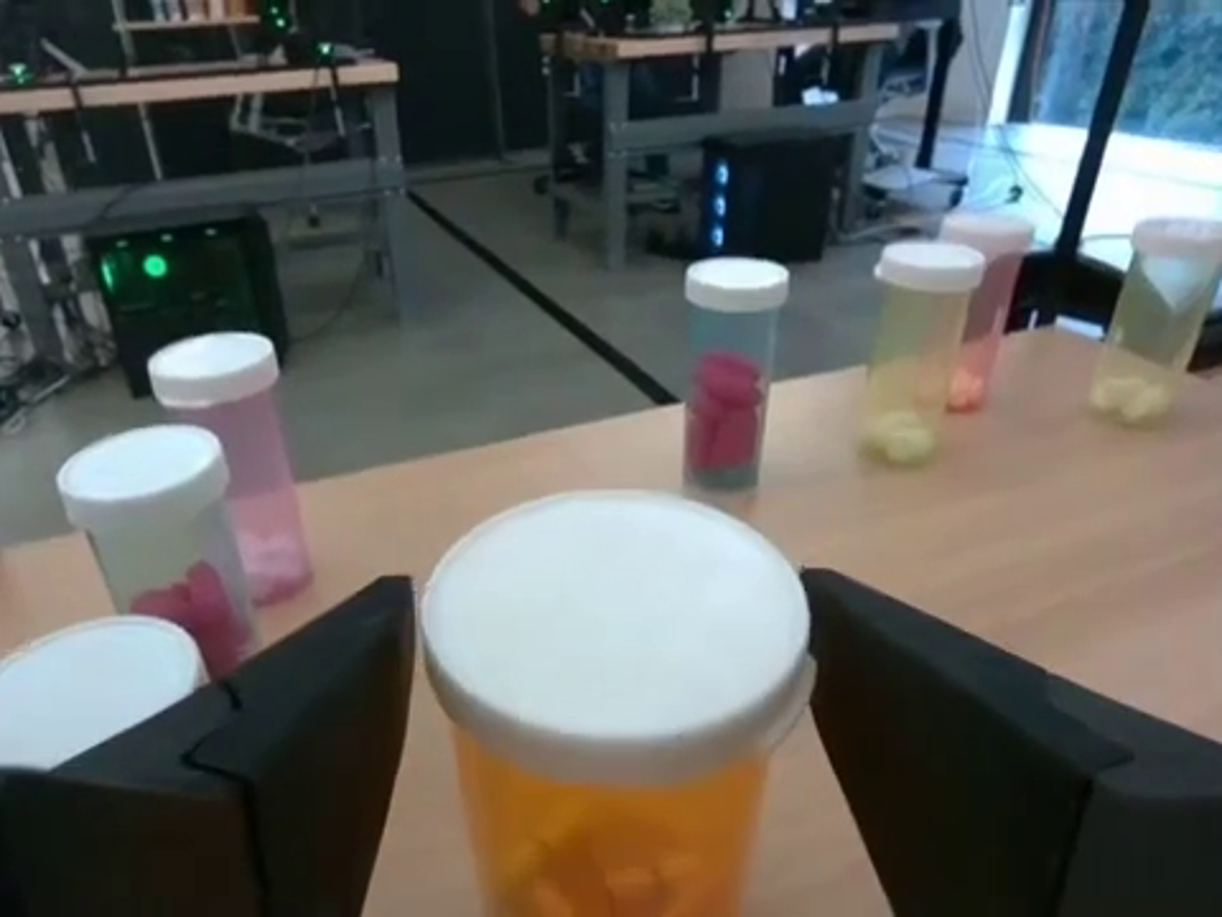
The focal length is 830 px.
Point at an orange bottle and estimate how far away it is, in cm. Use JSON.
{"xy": [614, 739], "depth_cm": 8.1}
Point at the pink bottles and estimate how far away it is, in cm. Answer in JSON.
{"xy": [255, 464], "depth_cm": 18.4}
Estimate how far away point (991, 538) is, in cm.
21.3
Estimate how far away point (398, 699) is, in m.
0.09
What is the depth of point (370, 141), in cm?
277.8
